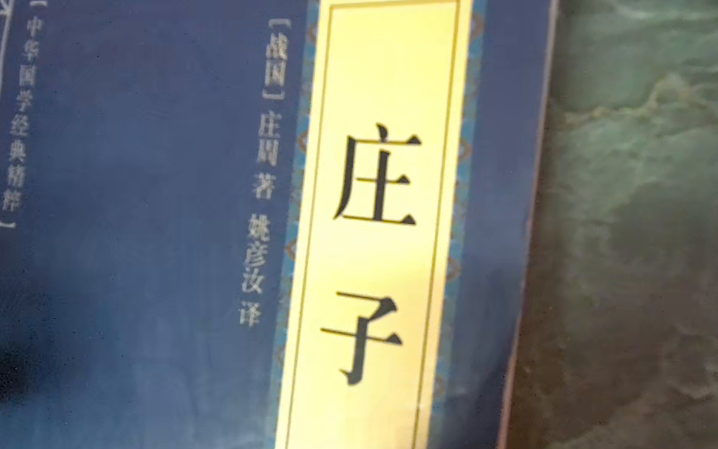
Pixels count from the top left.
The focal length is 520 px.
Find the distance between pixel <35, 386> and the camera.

Measured from the camera, pixel <35, 386> is 12 centimeters away.

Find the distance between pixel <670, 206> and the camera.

Measured from the camera, pixel <670, 206> is 9 centimeters away.

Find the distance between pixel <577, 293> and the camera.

Measured from the camera, pixel <577, 293> is 9 centimeters away.

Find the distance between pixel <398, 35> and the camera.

Measured from the camera, pixel <398, 35> is 10 centimeters away.

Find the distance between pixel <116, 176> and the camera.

Measured from the camera, pixel <116, 176> is 12 centimeters away.

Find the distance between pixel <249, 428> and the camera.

Measured from the camera, pixel <249, 428> is 10 centimeters away.

